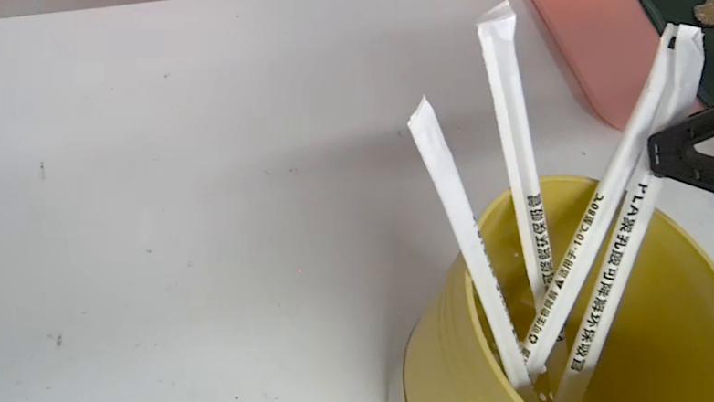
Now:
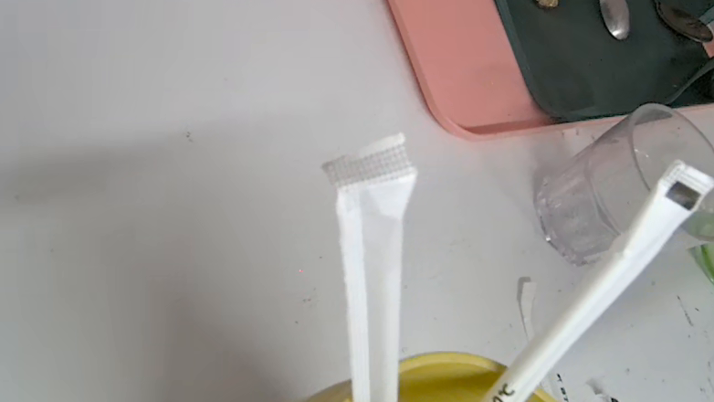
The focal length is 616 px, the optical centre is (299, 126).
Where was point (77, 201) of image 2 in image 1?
[327, 174]
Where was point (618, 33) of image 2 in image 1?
out of view
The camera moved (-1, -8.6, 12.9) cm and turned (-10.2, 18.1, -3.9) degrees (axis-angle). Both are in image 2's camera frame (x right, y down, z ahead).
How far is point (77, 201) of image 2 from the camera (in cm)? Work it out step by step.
Same point in image 1: (327, 174)
Lens distortion: small
Corrected for the turn = (327, 174) rotated by (10.2, -18.1, 3.9) degrees = (128, 58)
Disparity in y = 58 − 201 = -143 px
Pixels from centre = 58 − 126 = -68 px
Depth = (focal length × move down − pixels from centre × move ahead) / disparity = (616 × (-8.6) − (-68) × 12.9) / (-143) = (-5297.6 − (-877.2)) / (-143) = -4420.4 / (-143) = 30.9 cm
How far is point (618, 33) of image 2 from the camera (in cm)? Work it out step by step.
Same point in image 1: out of view, so can't triangulate
Depth by eye ≈ 55.5 cm
